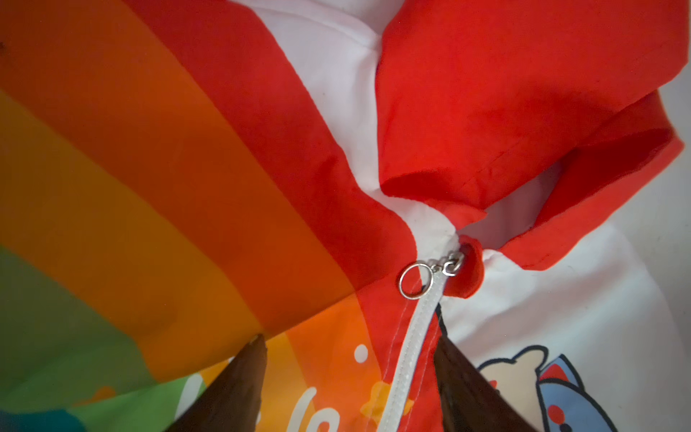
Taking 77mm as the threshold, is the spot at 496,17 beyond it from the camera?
Yes.

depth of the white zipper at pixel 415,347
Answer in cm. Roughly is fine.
Around 14cm.

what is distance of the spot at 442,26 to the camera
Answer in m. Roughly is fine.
0.11m from the camera.

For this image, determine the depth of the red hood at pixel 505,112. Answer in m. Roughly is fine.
Depth: 0.12m.

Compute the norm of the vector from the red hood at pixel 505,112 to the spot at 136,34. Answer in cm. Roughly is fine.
Somewhere around 16cm.

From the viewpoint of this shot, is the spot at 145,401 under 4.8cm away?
No.

